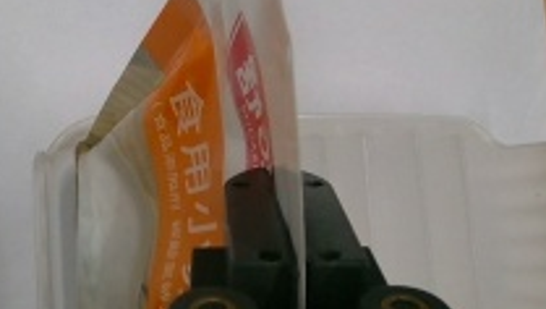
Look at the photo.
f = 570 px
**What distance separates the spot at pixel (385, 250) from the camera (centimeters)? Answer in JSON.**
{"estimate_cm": 33.0}

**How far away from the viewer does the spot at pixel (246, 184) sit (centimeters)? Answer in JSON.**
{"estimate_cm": 10.9}

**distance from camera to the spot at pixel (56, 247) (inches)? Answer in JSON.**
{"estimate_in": 10.2}

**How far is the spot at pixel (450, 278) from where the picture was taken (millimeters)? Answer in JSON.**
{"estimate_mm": 339}

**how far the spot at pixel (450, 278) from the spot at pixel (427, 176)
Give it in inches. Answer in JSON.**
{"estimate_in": 2.4}

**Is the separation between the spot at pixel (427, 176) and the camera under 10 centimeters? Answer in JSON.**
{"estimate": false}

